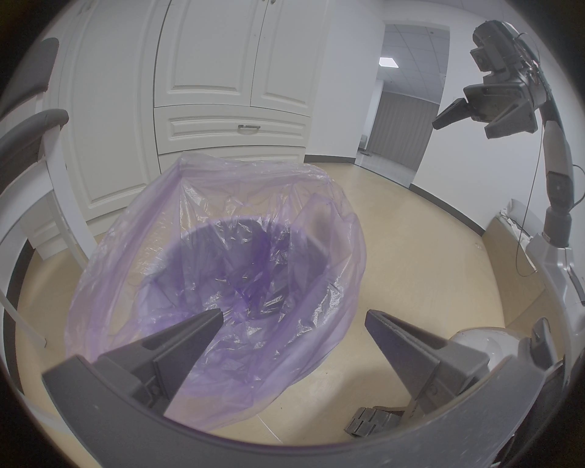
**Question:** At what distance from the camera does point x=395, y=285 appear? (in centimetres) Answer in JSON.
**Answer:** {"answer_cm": 48.0}

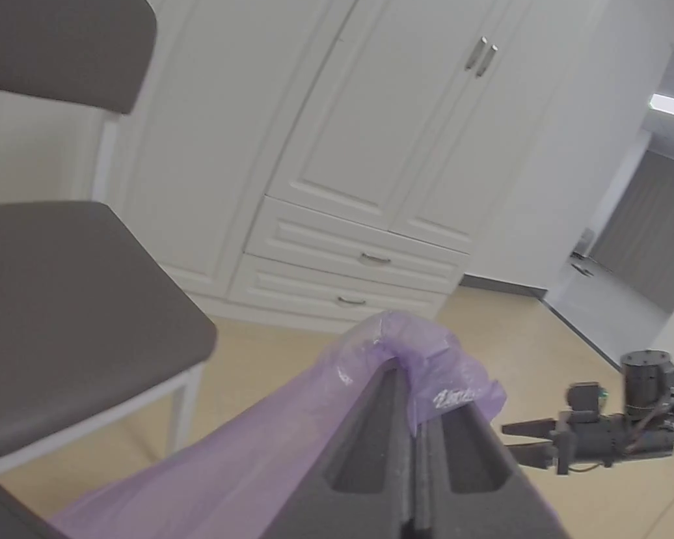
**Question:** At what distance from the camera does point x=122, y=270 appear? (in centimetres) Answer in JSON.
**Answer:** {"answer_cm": 46.0}

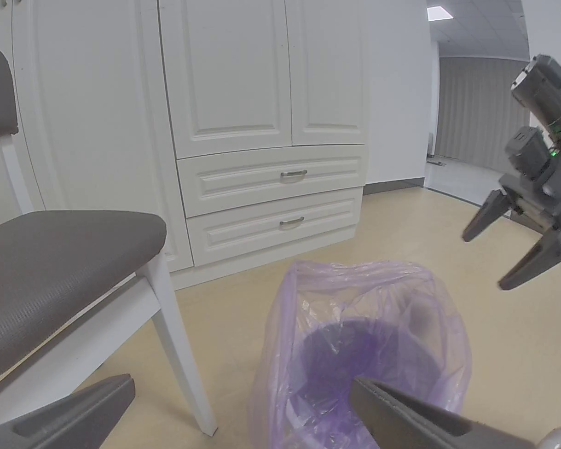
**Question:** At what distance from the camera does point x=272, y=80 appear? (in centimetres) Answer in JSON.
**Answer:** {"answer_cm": 72.6}

